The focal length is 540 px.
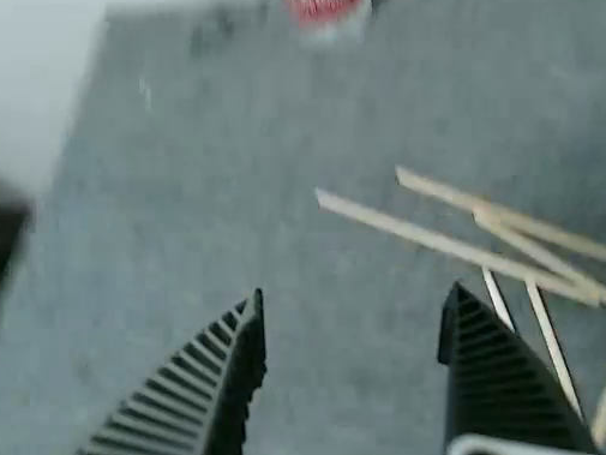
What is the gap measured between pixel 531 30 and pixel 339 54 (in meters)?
0.144

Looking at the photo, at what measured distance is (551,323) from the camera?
32.9cm

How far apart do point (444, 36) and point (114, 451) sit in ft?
1.310

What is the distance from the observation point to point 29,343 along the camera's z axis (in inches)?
16.96

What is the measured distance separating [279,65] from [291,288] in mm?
193

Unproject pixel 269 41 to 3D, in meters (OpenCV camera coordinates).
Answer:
(-0.029, -0.160, 0.465)

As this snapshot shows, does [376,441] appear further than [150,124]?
No

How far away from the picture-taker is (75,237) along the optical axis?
1.480 ft

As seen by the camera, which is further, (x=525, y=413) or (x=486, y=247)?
(x=486, y=247)

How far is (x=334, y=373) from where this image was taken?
350 millimetres

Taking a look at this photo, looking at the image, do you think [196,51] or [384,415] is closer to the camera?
[384,415]

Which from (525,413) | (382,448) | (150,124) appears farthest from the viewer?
(150,124)

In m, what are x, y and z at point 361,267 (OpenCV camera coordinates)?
(0.040, 0.027, 0.368)

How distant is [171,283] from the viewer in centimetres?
41.2

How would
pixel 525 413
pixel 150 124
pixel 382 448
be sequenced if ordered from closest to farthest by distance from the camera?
pixel 525 413 → pixel 382 448 → pixel 150 124

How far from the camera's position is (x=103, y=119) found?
0.489m

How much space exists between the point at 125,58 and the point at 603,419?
1.547ft

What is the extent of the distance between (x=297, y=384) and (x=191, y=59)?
0.300m

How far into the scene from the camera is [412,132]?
1.298ft

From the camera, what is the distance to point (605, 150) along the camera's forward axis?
1.160 ft

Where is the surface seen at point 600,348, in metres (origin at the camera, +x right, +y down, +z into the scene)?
(0.171, 0.070, 0.318)

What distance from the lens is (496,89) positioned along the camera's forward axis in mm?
386
